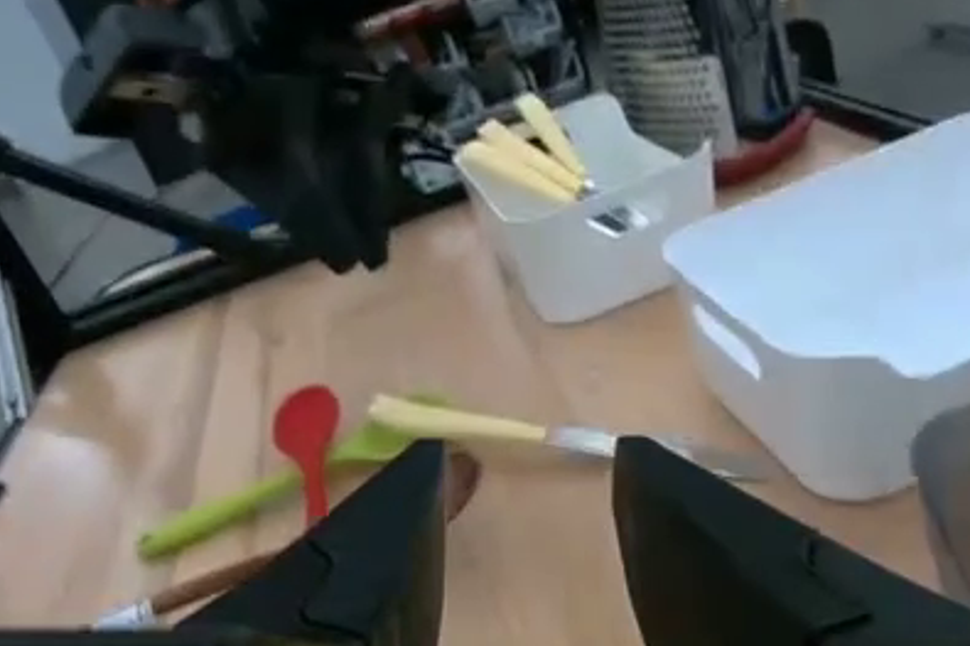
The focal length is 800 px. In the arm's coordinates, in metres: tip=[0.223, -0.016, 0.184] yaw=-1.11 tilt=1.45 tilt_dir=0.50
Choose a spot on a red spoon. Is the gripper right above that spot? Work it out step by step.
Red spoon: at (308, 413)
Going straight down, the gripper lands: below the image
Gap right in the image: about -0.157 m
Gap up in the image: about 0.316 m
Image right, in the arm's axes = (cos(yaw), sin(yaw)) = (cos(-1.11), sin(-1.11)) = (0.445, -0.896)
Image up, in the arm's axes = (-sin(yaw), cos(yaw)) = (0.896, 0.445)
Move = gap right * image right + gap up * image up = -0.157 * (0.445, -0.896) + 0.316 * (0.896, 0.445) = (0.213, 0.281) m
New position = tip + move = (0.223, -0.016) + (0.213, 0.281) = (0.436, 0.265) m
Length of the move = sqrt(0.213^2 + 0.281^2) = 0.353 m
Lined up (within 0.02 m)? 0.353 >= 0.02, so no
